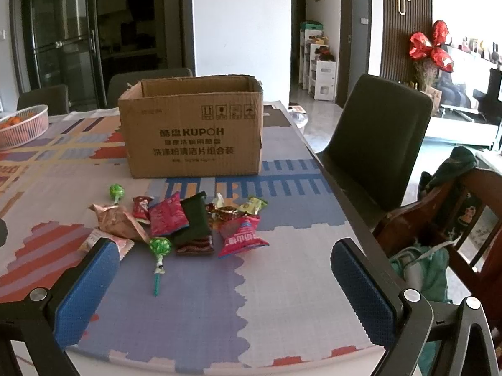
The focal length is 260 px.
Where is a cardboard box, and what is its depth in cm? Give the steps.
Location: (183, 126)
Edges: (121, 129), (262, 124)
Apparent size = sqrt((262 - 121)^2 + (129 - 124)^2) = 141 px
Real size ≈ 23.0 cm
Distance from the camera = focal length * real size / apparent size = 260 * 23.0 / 141 = 42.4 cm
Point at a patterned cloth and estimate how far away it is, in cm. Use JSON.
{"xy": [271, 307], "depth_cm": 23.0}
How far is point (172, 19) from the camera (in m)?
1.531
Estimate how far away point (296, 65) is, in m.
4.292
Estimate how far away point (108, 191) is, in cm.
41.9
